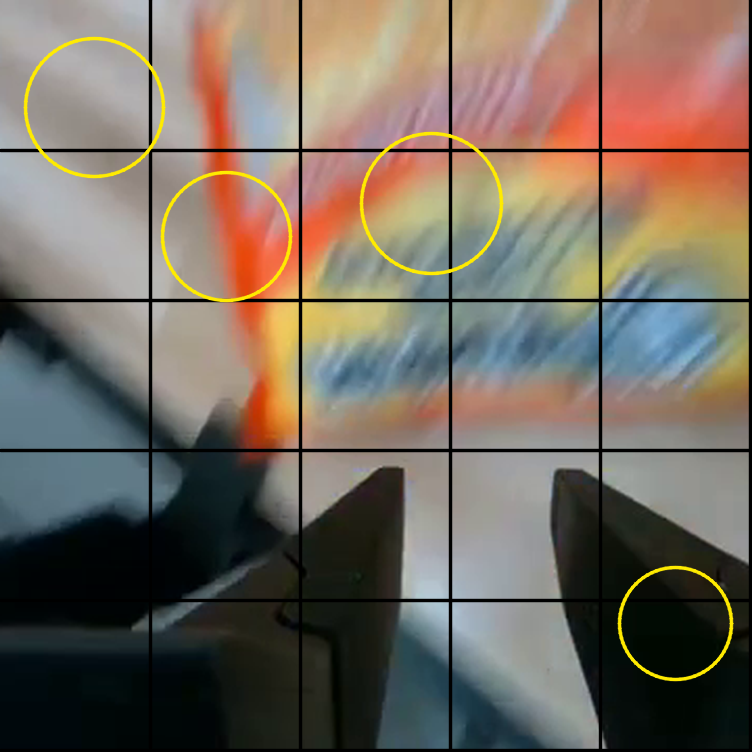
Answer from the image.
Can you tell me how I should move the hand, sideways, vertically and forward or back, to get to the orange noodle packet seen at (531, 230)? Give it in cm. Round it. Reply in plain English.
Looks like 1cm to the right, 3cm up and 5cm forward.
